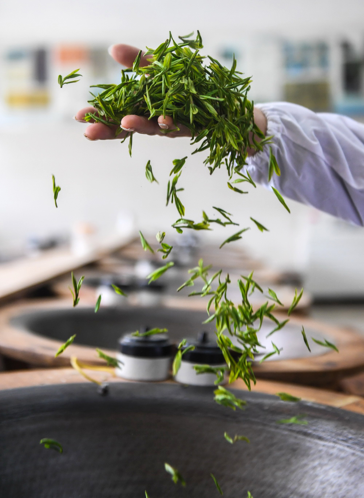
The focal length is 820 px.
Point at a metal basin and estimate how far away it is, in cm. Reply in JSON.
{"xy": [152, 318], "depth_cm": 149.5}
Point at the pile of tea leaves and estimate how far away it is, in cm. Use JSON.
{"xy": [186, 100], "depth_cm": 86.8}
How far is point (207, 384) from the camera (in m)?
1.013
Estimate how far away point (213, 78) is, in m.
0.882
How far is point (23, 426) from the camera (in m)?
0.944
